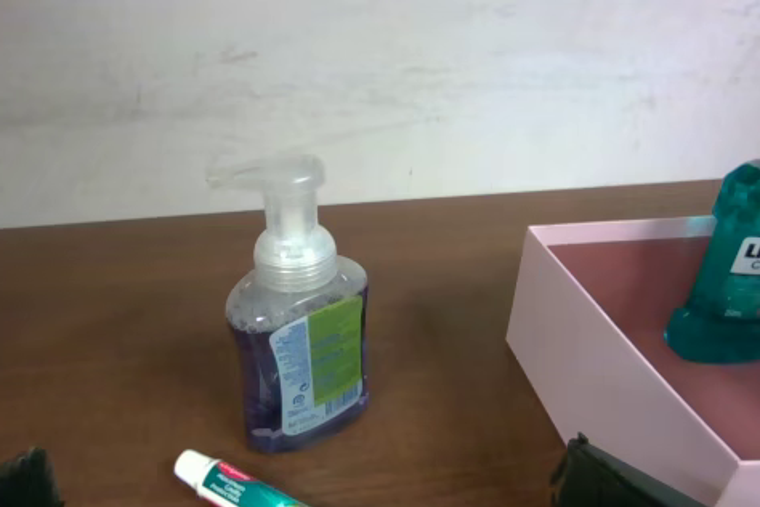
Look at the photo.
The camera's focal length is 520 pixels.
**Sideways move to line up with the teal mouthwash bottle @ [736, 323], please.
[a] left by 27.1 cm
[b] right by 27.1 cm**
[b] right by 27.1 cm

**Is the soap pump bottle @ [299, 299] beyond where the jaws end up after a 9 cm advance along their pointing direction?
[a] No
[b] Yes**
[b] Yes

**How much left-right adjustment before the fingers are lined up with the soap pump bottle @ [299, 299] in cm?**
Left by 0.6 cm

**How far away along the pointing direction is the shallow white-walled box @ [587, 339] from the gripper fingertips?
[a] 15.9 cm
[b] 59.0 cm
[c] 8.2 cm
[d] 30.6 cm**
[a] 15.9 cm

**Q: lateral offset of the shallow white-walled box from the end effector's fingertips.
[a] right by 14.2 cm
[b] left by 14.2 cm**
[a] right by 14.2 cm

**Determine if the end effector, advanced 30 cm along its pointing direction, would still be short of the teal mouthwash bottle @ [736, 323].
[a] No
[b] Yes**
[a] No

